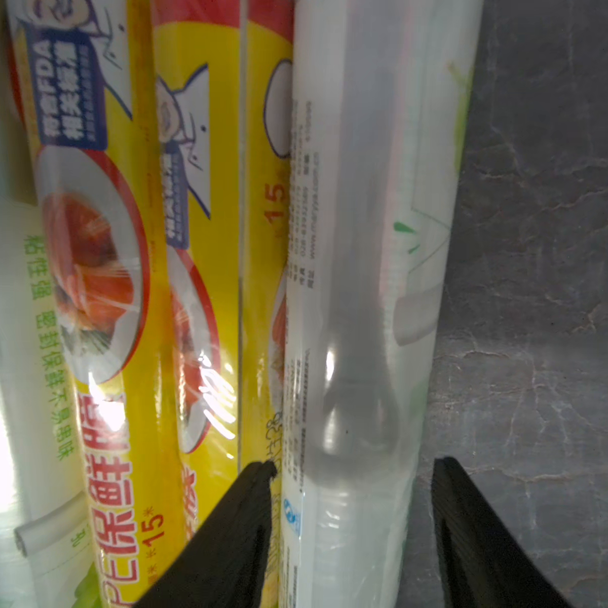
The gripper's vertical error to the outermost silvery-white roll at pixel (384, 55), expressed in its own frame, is 99 millimeters up.
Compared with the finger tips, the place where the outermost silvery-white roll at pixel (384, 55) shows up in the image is higher.
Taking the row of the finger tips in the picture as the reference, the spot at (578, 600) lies below it.
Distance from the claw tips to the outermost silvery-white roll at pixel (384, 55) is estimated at 103 millimeters.
